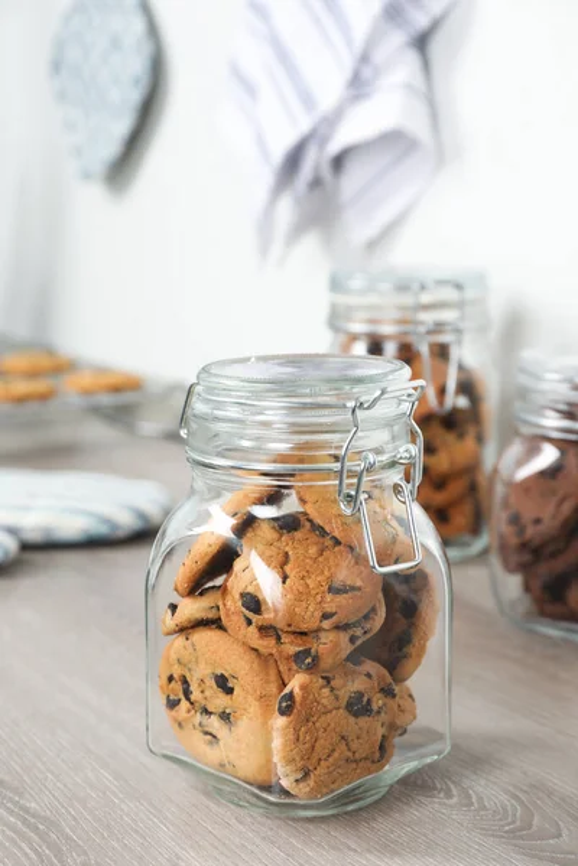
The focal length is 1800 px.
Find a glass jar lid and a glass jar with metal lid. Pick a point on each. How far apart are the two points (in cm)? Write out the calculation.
Glass jar lid: pixel (299, 410), depth ≈ 67.3 cm
Glass jar with metal lid: pixel (299, 589), depth ≈ 66.3 cm
Offset in the image plane ≈ 6.6 cm
Depth offset = 67.3 - 66.3 = 1.0 cm
Straight-line distance = sqrt(offset in the image plane^2 + depth offset^2) = sqrt(6.6^2 + 1.0^2) = 6.7 cm
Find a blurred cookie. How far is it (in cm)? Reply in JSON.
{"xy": [101, 381], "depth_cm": 142.9}
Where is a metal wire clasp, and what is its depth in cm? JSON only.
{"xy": [370, 462], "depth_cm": 67.8}
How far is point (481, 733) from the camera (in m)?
0.767
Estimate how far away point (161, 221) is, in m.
1.573
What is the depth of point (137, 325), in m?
1.650
